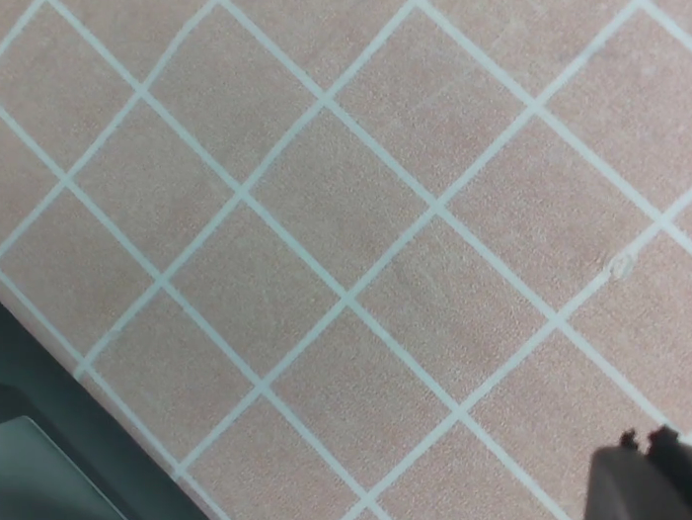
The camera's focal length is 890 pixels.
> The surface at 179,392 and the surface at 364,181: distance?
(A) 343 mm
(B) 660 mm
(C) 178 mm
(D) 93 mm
(D)
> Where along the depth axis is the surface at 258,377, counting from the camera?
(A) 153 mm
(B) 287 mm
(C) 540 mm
(B)
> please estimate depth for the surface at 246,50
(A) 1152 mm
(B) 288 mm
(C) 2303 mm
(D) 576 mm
(B)
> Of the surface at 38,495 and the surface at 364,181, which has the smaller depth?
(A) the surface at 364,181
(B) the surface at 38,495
(A)
